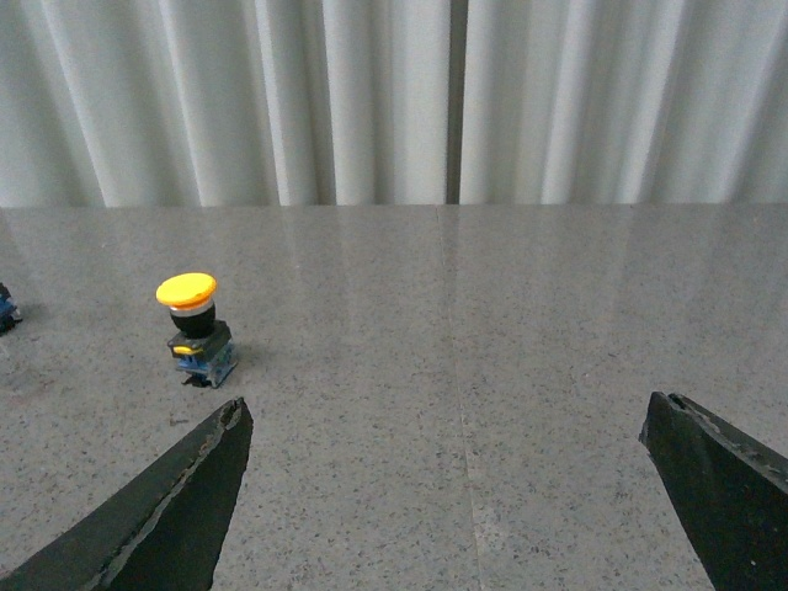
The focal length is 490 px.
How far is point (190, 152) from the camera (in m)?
0.707
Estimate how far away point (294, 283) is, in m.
0.494
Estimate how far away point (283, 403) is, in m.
0.342
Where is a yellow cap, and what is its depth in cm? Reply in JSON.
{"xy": [187, 289], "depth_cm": 32.6}
